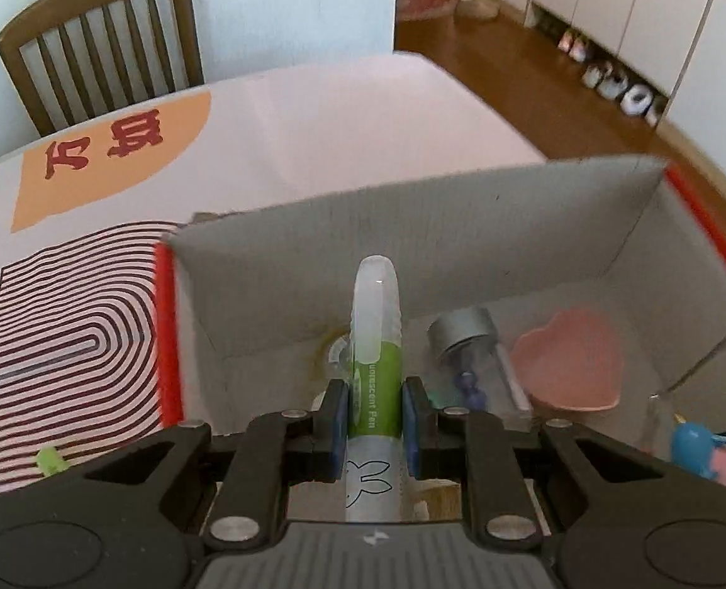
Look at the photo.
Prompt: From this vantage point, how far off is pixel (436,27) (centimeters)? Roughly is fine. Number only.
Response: 215

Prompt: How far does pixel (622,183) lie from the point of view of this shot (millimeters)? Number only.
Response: 235

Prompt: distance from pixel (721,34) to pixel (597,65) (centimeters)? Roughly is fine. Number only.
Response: 72

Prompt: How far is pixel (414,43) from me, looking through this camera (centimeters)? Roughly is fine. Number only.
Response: 204

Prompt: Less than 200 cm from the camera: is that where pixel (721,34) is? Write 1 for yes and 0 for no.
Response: 1

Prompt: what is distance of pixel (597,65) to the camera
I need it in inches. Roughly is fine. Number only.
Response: 72

